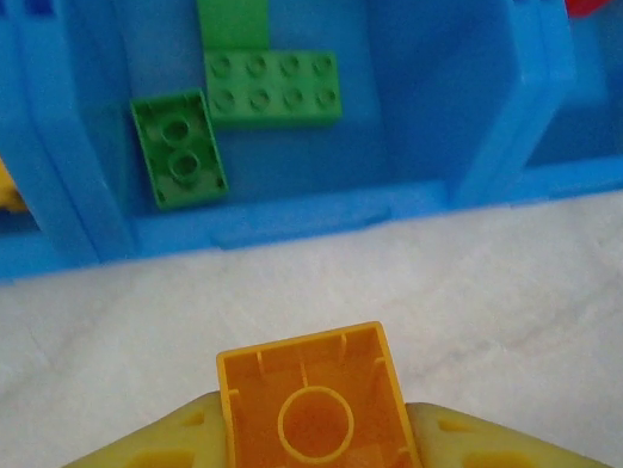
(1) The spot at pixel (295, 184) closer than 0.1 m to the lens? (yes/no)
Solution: no
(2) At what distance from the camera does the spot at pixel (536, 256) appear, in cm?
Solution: 27.1 cm
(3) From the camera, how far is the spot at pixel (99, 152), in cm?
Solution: 13.7 cm
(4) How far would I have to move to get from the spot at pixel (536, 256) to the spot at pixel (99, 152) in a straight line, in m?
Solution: 0.238 m
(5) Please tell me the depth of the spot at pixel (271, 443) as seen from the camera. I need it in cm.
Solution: 7.1 cm
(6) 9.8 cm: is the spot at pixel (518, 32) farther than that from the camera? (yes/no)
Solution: yes
